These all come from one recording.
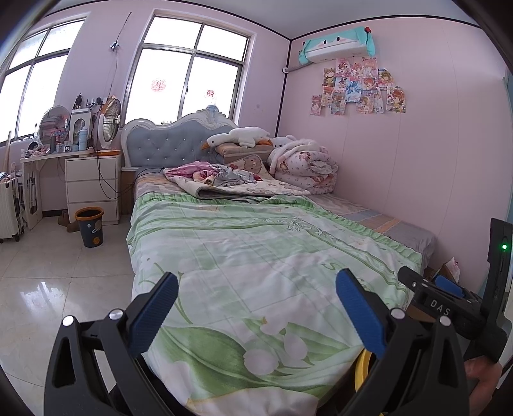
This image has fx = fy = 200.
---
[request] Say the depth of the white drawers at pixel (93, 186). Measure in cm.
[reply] Seen from the camera, the white drawers at pixel (93, 186) lie at a depth of 135 cm.
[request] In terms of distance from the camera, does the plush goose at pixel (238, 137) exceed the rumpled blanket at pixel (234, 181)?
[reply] yes
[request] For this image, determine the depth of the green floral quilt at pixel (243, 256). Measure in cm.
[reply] The range from the camera to the green floral quilt at pixel (243, 256) is 51 cm.
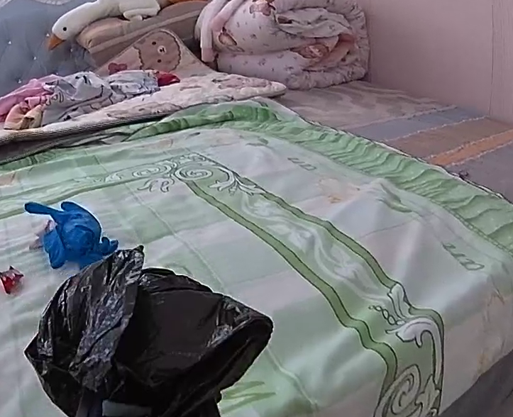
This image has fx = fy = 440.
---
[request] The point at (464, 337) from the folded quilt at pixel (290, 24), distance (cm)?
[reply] The distance separating the point at (464, 337) and the folded quilt at pixel (290, 24) is roughly 136 cm.
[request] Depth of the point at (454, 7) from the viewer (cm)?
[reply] The estimated depth of the point at (454, 7) from the camera is 139 cm.
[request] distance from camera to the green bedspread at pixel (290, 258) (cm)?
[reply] By my estimate, the green bedspread at pixel (290, 258) is 49 cm from the camera.
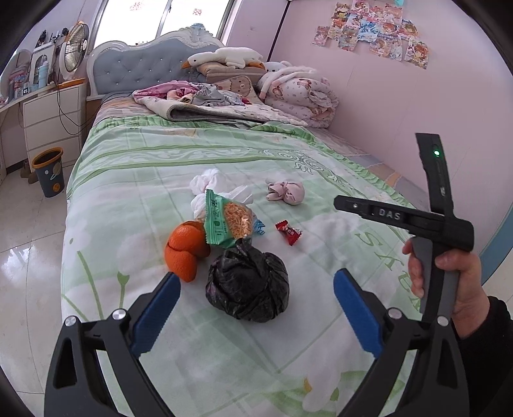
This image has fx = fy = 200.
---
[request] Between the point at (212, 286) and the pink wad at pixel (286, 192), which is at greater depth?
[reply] Between the pink wad at pixel (286, 192) and the point at (212, 286), the one that lies farther from the camera is the pink wad at pixel (286, 192).
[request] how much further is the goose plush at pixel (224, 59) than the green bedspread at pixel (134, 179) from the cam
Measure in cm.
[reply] From the camera, the goose plush at pixel (224, 59) is more distant than the green bedspread at pixel (134, 179) by 102 cm.
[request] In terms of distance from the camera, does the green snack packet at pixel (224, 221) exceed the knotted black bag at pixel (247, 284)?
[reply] yes
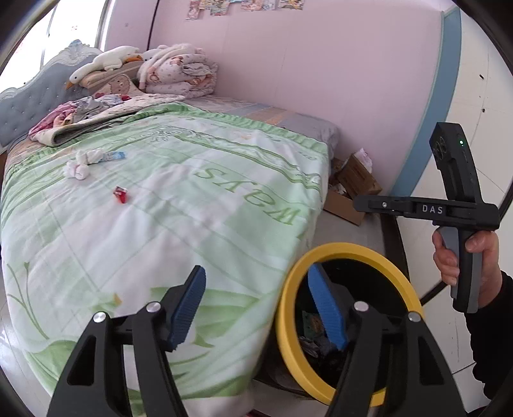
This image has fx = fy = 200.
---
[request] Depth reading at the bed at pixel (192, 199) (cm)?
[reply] The bed at pixel (192, 199) appears at a camera distance of 32 cm.
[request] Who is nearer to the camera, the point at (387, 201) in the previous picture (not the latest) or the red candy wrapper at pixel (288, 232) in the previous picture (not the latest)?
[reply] Measured from the camera, the closer of the point at (387, 201) in the previous picture (not the latest) and the red candy wrapper at pixel (288, 232) in the previous picture (not the latest) is the red candy wrapper at pixel (288, 232) in the previous picture (not the latest).
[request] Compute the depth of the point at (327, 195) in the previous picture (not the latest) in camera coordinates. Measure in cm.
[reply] The estimated depth of the point at (327, 195) in the previous picture (not the latest) from the camera is 45 cm.
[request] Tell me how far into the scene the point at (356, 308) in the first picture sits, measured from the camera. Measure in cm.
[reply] The point at (356, 308) in the first picture sits 9 cm from the camera.
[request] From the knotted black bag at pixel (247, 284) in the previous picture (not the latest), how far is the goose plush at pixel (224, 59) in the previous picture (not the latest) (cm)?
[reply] The estimated distance from the goose plush at pixel (224, 59) in the previous picture (not the latest) to the knotted black bag at pixel (247, 284) in the previous picture (not the latest) is 188 cm.
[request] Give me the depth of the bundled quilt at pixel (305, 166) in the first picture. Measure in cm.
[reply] The distance from the camera to the bundled quilt at pixel (305, 166) in the first picture comes out to 164 cm.
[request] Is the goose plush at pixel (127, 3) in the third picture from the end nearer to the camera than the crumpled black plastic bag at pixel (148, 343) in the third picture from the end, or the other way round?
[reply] The crumpled black plastic bag at pixel (148, 343) in the third picture from the end and the goose plush at pixel (127, 3) in the third picture from the end differ in depth, and the closer of them is the crumpled black plastic bag.
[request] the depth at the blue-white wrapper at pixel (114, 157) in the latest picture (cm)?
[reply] Relative to the camera, the blue-white wrapper at pixel (114, 157) in the latest picture sits at a depth of 40 cm.
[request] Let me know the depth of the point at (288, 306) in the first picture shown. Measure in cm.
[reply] The point at (288, 306) in the first picture shown sits 34 cm from the camera.
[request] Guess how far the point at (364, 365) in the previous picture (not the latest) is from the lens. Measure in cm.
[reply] Looking through the camera, the point at (364, 365) in the previous picture (not the latest) is about 15 cm away.
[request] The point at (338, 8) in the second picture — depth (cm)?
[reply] In camera coordinates, the point at (338, 8) in the second picture has a depth of 166 cm.
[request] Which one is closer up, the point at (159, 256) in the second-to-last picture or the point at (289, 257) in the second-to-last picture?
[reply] Of the two, the point at (159, 256) in the second-to-last picture and the point at (289, 257) in the second-to-last picture, the one nearest the camera is the point at (159, 256) in the second-to-last picture.
